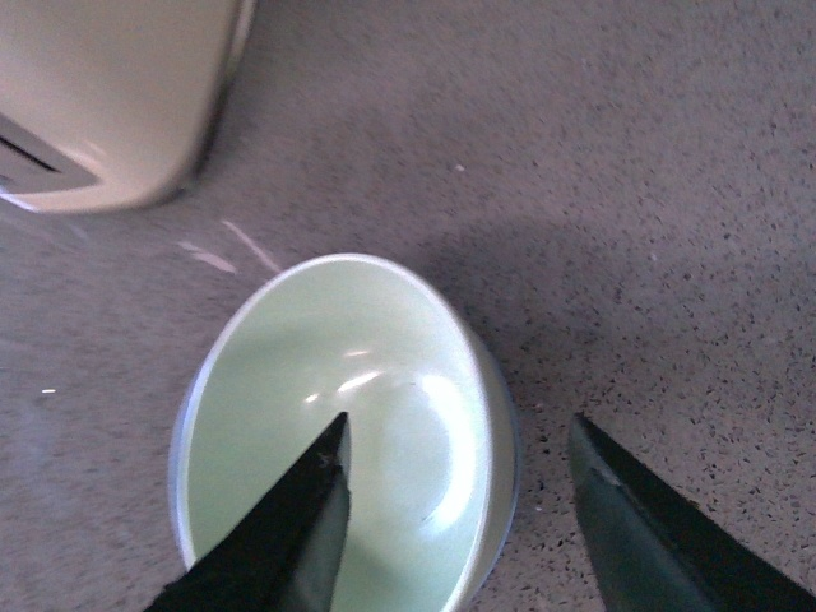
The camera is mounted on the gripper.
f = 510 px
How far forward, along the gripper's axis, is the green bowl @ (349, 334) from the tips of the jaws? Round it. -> Roughly 12 cm.
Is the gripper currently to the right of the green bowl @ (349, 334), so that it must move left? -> Yes
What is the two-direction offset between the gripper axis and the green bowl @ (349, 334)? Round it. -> Left by 4 cm, then down by 6 cm.
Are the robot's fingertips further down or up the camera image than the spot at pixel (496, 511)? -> Up.
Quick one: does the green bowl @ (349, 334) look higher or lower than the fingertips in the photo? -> Higher.
